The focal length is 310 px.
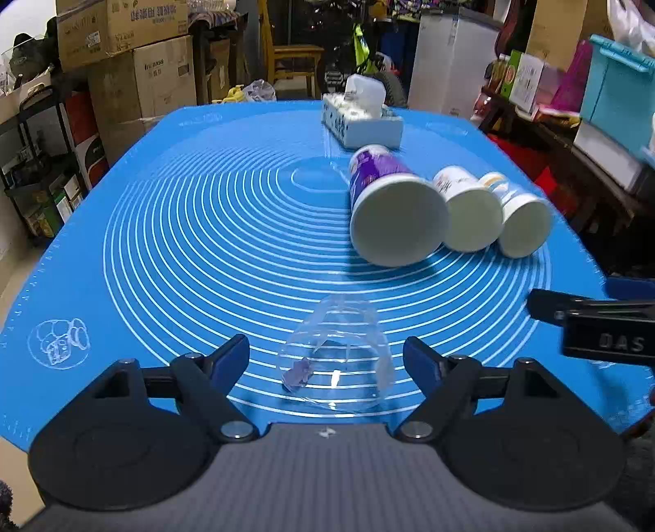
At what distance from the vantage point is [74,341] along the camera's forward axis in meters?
0.173

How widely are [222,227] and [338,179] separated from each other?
14.7cm

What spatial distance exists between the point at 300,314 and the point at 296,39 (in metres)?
3.089

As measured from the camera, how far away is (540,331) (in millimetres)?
209

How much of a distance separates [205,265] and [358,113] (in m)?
0.291

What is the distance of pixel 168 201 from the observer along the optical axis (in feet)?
0.986

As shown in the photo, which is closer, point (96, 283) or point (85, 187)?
point (96, 283)

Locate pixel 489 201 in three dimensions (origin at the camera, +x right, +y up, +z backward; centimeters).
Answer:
(13.9, 5.8, -23.5)

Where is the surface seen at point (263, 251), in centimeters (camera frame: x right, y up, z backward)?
(-5.6, 1.4, -25.5)

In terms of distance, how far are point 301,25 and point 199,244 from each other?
3.009m

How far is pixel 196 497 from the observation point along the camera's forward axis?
37mm

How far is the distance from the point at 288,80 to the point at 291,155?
2.376 metres

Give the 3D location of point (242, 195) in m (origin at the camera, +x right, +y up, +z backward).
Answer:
(-0.093, 0.078, -0.313)

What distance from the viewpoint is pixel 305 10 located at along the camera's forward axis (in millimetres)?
2104

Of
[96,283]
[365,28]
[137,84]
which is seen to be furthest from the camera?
[365,28]

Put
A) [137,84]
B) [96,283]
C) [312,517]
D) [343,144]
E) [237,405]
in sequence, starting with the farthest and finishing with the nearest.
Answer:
1. [137,84]
2. [343,144]
3. [96,283]
4. [237,405]
5. [312,517]

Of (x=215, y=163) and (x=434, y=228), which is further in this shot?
(x=215, y=163)

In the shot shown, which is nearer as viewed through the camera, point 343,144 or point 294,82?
point 343,144

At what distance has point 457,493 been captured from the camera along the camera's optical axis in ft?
0.126

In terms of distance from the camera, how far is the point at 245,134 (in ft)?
1.428

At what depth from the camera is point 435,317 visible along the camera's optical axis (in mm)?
217

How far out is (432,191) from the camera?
20.6cm

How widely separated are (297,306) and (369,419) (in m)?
0.095
